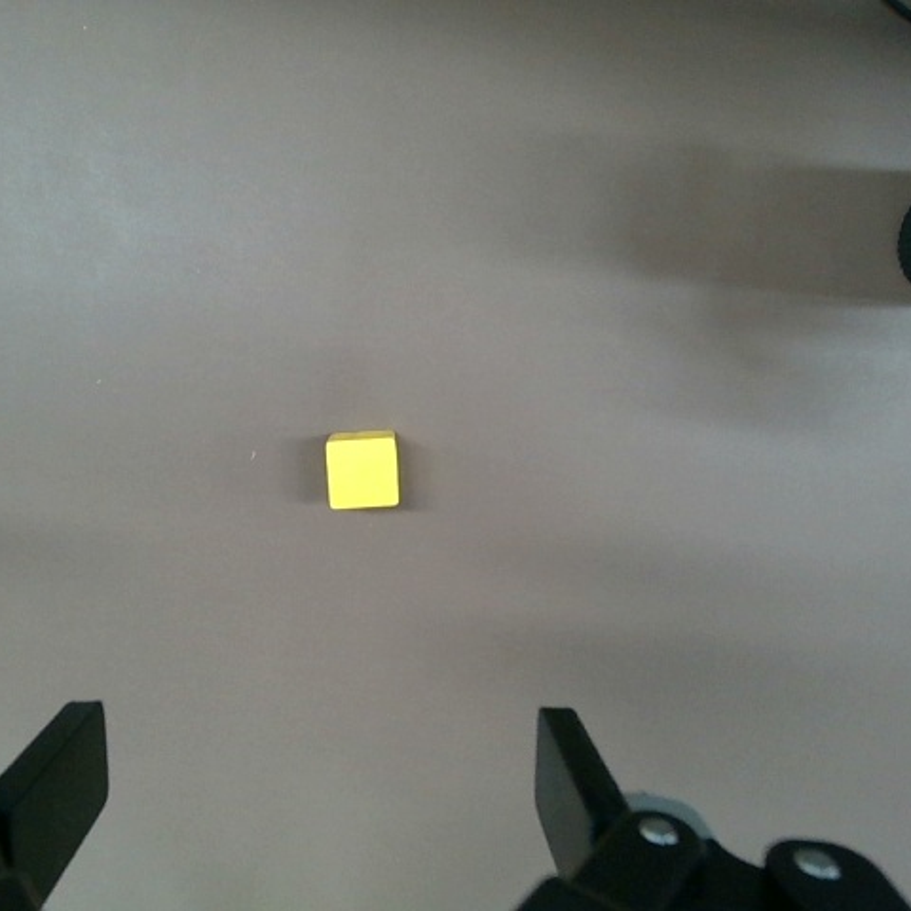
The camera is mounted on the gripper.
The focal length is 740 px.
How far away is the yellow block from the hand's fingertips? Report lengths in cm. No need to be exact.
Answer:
36
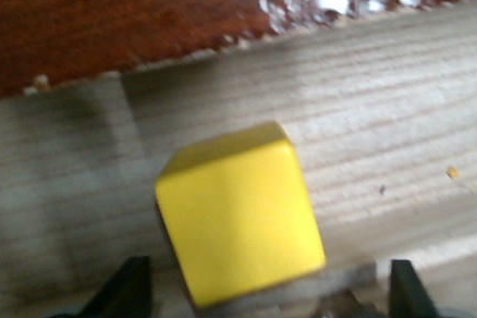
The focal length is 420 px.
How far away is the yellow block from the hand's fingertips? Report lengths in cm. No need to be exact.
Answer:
5
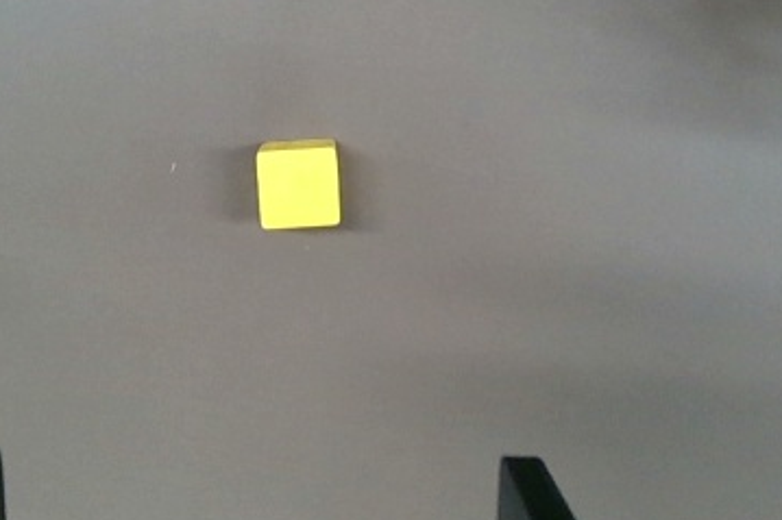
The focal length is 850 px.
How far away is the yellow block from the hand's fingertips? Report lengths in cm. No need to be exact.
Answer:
36
